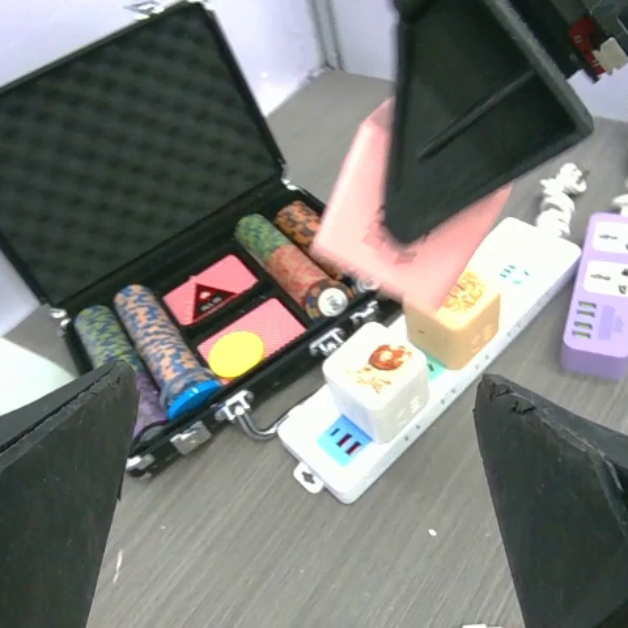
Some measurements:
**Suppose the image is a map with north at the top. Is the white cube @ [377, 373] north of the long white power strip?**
no

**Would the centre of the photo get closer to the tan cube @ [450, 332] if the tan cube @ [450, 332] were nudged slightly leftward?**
yes

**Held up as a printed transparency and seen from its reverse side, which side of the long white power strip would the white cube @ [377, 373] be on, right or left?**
right

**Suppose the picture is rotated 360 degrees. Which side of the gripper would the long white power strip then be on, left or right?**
right

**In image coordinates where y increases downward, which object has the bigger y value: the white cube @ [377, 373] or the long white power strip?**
the white cube

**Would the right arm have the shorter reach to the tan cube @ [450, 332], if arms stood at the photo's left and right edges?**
yes

